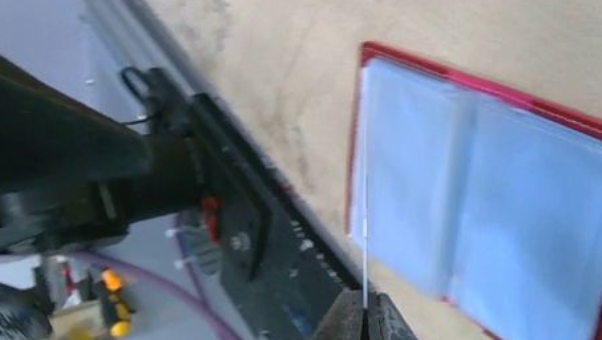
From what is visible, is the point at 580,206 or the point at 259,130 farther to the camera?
the point at 259,130

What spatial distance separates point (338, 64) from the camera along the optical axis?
0.298 metres

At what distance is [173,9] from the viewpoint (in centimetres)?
46.7

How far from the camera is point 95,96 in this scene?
69.1 centimetres

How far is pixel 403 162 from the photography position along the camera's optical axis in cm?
25.5

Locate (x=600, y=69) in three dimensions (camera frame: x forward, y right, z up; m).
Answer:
(0.177, 0.096, 0.033)

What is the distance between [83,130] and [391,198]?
0.132m

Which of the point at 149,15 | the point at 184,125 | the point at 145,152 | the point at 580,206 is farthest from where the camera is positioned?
the point at 149,15

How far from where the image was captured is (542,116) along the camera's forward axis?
0.195 metres

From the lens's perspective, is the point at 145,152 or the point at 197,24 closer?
the point at 145,152

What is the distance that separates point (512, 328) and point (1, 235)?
0.979 ft

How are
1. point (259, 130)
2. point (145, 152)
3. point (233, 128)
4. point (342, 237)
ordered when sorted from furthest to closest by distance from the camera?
point (233, 128)
point (259, 130)
point (342, 237)
point (145, 152)

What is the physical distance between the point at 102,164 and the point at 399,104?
122 mm

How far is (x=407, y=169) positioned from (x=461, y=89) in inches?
1.83

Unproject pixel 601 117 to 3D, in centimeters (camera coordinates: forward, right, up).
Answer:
(18.0, 9.9, 1.8)

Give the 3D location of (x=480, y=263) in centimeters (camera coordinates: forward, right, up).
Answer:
(22.7, 7.3, -3.8)

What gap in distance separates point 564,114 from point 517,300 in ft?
0.243

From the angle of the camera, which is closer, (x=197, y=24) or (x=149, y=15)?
(x=197, y=24)

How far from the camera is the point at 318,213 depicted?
1.132 ft

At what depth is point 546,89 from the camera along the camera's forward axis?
19.6 centimetres

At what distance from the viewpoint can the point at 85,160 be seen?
0.221 meters

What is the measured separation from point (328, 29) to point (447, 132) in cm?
10.1

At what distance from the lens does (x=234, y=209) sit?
415mm
